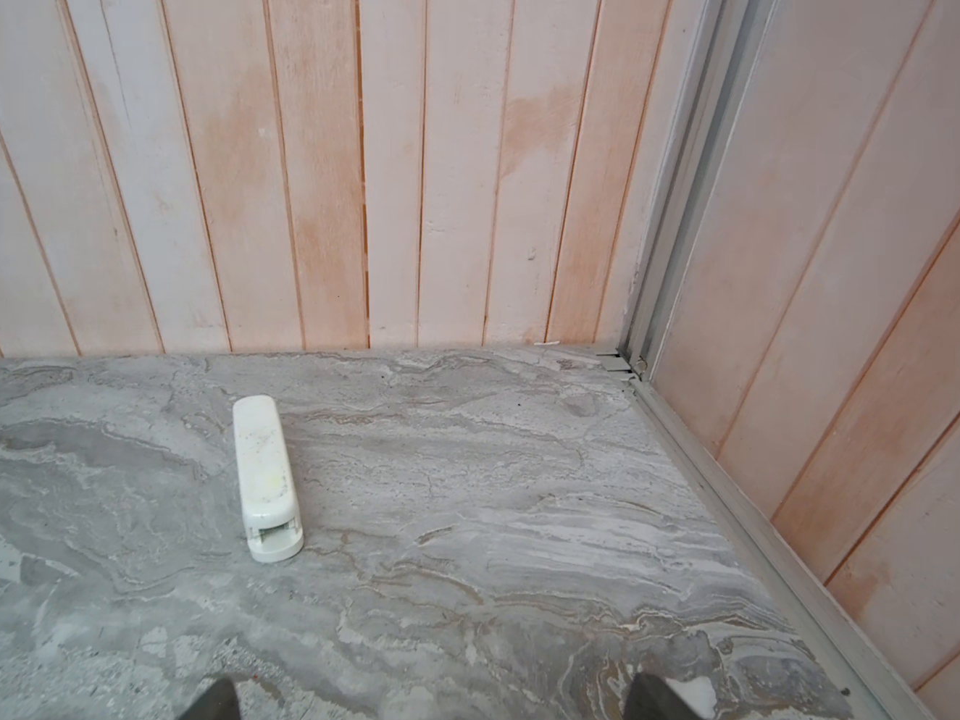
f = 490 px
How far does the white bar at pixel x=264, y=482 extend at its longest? 10.8 cm
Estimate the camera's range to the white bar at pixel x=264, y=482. 27.3 cm
